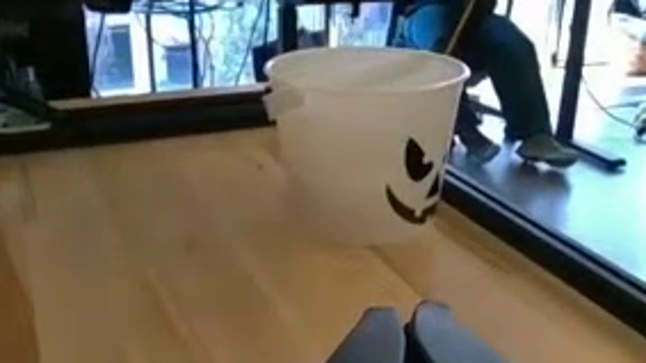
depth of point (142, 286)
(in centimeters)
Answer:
47.2 cm.
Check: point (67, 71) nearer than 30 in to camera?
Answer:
No.
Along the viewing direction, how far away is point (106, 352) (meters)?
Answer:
0.403 m.
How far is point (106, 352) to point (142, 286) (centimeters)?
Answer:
7.4 cm.
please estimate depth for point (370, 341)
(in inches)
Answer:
3.5 in.
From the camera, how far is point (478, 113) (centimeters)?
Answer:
346.4 cm.
